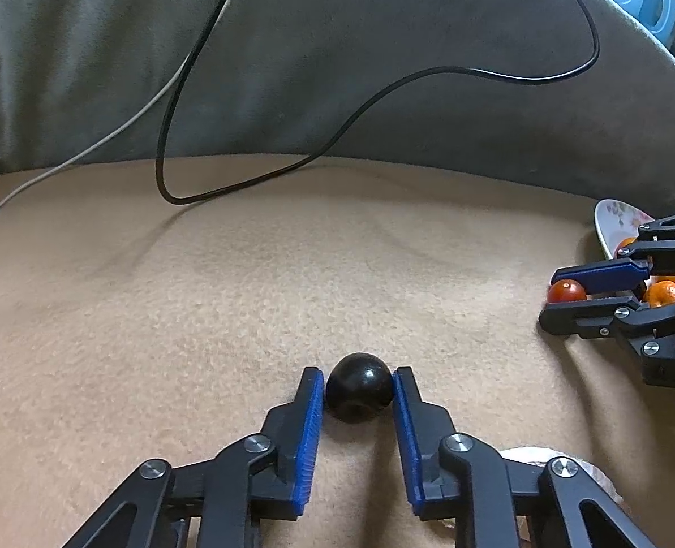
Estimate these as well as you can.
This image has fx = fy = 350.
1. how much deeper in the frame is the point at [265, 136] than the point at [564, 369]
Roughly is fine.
7 centimetres
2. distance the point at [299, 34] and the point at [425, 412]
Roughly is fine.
19 centimetres
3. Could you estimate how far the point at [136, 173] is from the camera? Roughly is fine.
19 centimetres
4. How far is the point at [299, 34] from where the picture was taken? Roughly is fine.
16 centimetres
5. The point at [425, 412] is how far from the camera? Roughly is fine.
9 centimetres
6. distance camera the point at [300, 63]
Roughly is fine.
18 centimetres
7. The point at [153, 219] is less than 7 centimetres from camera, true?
nope
